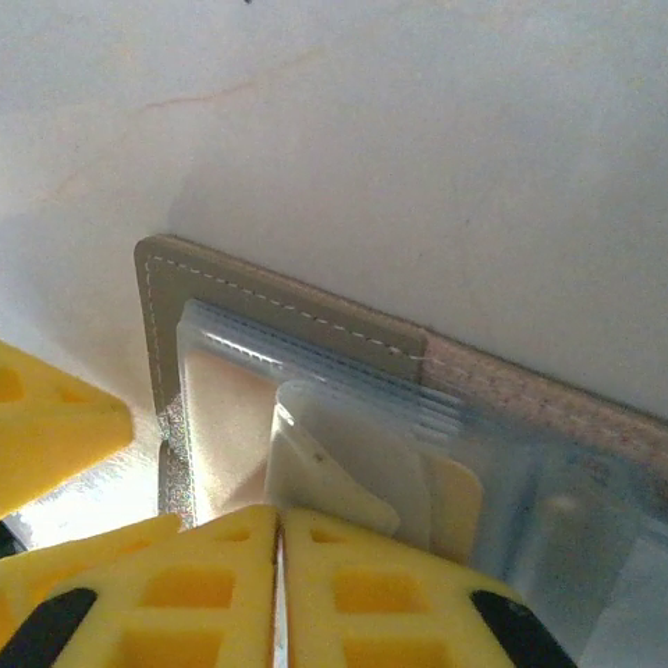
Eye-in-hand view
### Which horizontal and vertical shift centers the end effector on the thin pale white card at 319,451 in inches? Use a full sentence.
Along its own axes, the gripper should go toward the thin pale white card at 319,451 by 0.2 inches right and 0.7 inches up.

